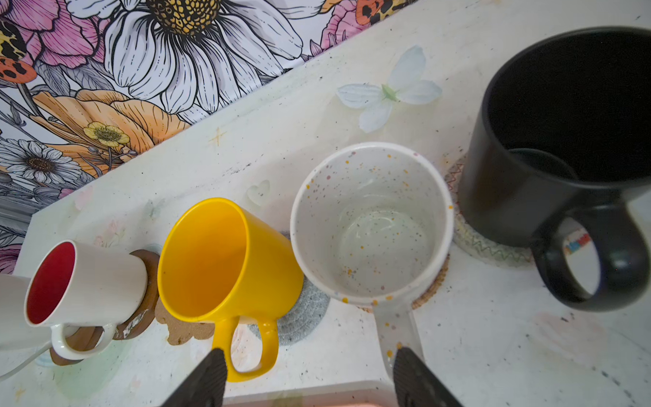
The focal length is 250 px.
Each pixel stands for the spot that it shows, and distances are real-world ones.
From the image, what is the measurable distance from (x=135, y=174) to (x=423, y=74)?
47.2 cm

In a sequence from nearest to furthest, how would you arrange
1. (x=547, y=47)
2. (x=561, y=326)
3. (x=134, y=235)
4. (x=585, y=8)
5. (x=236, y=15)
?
(x=547, y=47)
(x=561, y=326)
(x=585, y=8)
(x=236, y=15)
(x=134, y=235)

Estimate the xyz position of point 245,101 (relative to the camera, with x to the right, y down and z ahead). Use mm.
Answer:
(-125, -145, 384)

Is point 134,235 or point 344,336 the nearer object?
point 344,336

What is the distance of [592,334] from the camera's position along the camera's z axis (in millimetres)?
165

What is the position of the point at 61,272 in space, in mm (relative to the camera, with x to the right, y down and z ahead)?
(-314, 76, 265)

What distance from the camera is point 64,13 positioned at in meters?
0.285

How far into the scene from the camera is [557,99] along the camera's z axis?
0.164m

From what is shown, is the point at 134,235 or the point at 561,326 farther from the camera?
the point at 134,235

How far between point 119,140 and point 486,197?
0.573m

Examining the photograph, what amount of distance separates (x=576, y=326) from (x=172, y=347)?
36.6 centimetres

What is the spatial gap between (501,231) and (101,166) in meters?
0.666

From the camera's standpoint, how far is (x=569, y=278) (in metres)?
0.158

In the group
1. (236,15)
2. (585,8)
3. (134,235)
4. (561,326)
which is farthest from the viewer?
(134,235)

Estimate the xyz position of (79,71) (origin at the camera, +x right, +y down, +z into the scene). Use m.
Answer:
(-0.346, -0.174, 0.336)

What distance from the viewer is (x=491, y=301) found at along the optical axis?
18.8 cm

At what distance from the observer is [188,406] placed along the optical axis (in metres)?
0.060

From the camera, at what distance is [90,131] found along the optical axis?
0.414 metres

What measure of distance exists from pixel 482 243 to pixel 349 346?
13.4 cm

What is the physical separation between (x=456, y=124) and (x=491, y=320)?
167 millimetres

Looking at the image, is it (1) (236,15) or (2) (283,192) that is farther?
(1) (236,15)

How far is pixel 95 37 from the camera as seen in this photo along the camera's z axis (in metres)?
0.310

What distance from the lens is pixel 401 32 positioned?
12.76 inches
